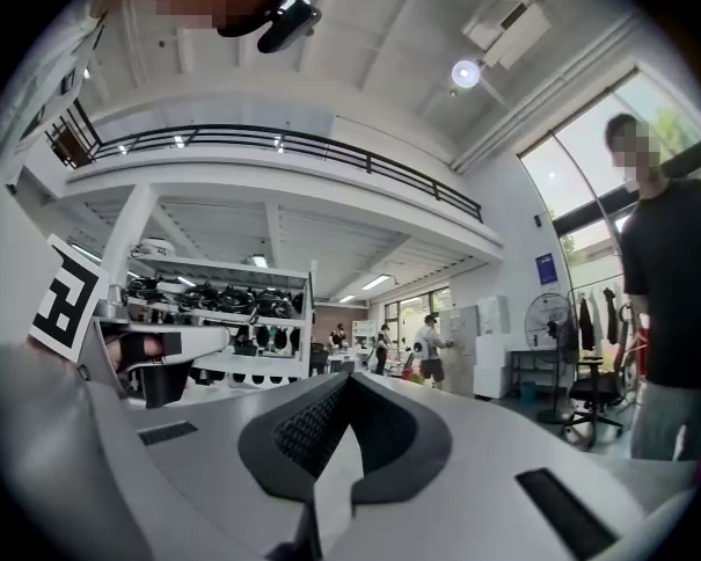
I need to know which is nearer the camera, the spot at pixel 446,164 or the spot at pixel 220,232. spot at pixel 220,232
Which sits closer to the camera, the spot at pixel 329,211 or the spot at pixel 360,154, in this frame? spot at pixel 329,211
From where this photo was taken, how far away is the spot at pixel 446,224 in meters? 2.23
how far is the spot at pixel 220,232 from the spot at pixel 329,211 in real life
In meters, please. 2.12
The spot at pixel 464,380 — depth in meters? 2.52
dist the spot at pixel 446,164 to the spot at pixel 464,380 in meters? 4.69
